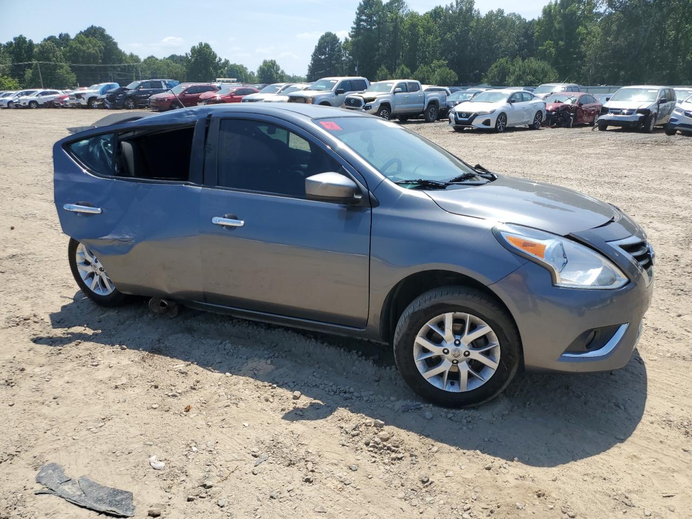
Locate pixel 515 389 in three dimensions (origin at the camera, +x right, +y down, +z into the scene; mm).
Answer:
(1093, 838, 3729)

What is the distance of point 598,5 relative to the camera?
5856 cm

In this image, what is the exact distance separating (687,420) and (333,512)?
2.17m

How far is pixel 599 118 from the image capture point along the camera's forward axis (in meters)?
21.8

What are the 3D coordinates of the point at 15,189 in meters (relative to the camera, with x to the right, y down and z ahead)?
(-6.06, -1.28, 10.60)

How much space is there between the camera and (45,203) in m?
9.55

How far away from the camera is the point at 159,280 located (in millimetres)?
4484

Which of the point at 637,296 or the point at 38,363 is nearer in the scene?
the point at 637,296

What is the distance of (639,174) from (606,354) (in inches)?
394

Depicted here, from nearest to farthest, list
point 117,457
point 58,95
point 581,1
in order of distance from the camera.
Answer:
point 117,457 → point 58,95 → point 581,1

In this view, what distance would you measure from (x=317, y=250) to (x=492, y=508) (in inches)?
71.6

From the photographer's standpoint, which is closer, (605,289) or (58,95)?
(605,289)

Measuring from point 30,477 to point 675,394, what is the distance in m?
3.78

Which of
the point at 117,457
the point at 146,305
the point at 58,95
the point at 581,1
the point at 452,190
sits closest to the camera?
the point at 117,457

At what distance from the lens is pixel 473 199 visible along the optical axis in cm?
363

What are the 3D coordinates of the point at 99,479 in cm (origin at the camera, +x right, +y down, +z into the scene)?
(-126, 113, 296)

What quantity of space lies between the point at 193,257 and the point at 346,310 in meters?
1.26

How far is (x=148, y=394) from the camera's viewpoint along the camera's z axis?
3787 mm

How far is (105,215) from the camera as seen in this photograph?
4.64 m

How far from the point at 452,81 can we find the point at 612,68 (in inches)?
659

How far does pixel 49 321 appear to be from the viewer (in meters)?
5.03

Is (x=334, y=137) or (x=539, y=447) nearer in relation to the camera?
(x=539, y=447)

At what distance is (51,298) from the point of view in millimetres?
5555
